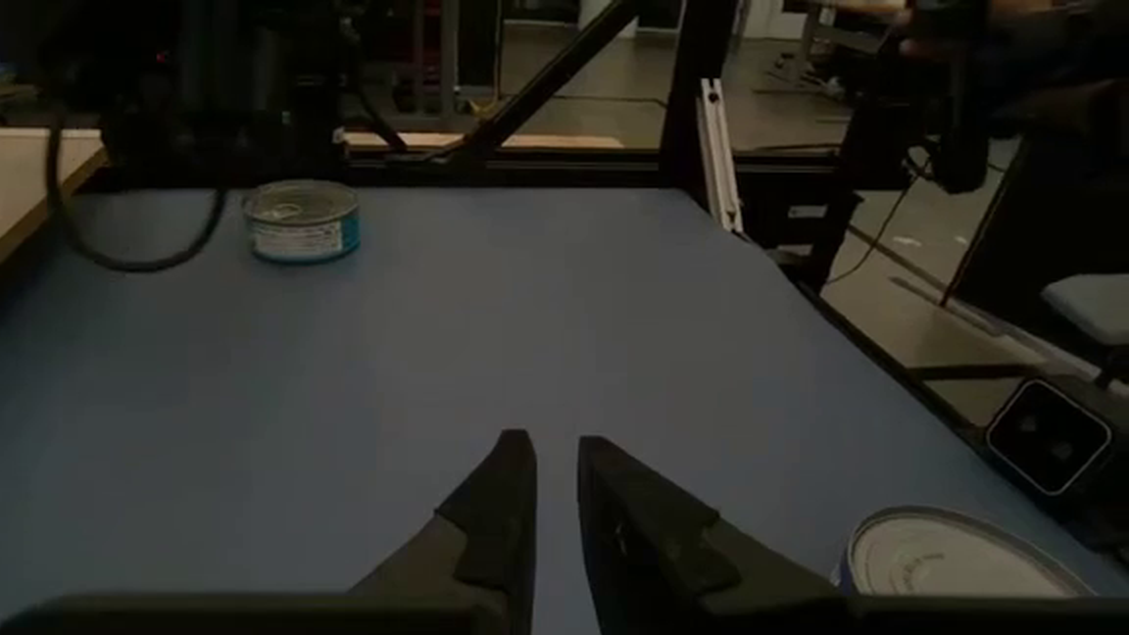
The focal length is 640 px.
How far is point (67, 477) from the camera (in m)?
0.274
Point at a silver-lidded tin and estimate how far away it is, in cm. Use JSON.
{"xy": [298, 212], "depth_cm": 45.7}
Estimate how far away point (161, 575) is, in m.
0.239
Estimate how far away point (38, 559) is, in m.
0.240
